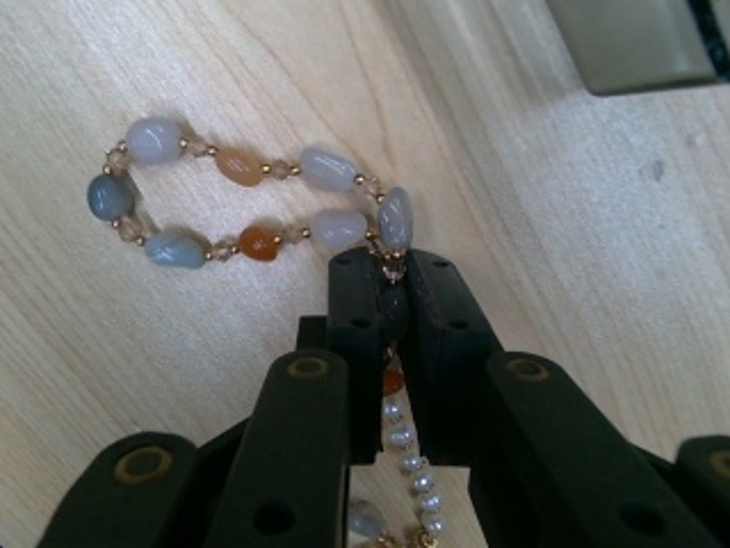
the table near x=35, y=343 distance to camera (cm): 11.5
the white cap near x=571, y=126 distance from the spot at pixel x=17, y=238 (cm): No white cap visible
